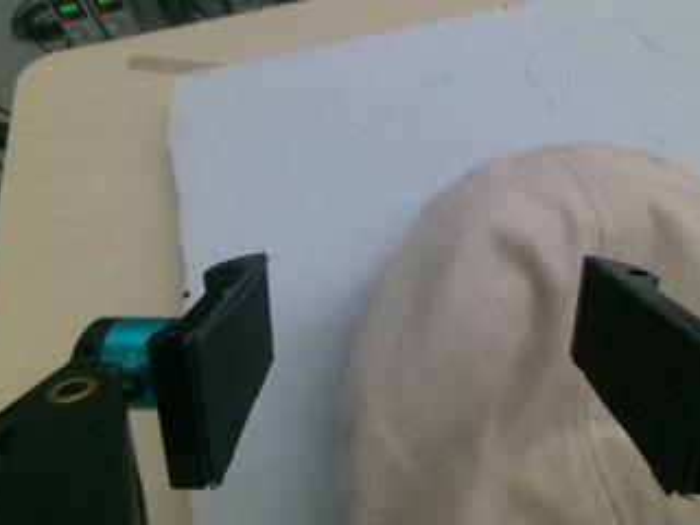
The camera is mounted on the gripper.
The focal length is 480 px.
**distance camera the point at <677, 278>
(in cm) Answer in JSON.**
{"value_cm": 13.4}

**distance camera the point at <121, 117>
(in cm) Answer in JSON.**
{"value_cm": 27.7}

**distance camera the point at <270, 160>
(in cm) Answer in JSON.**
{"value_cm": 22.7}

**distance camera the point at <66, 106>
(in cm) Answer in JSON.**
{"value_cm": 28.6}

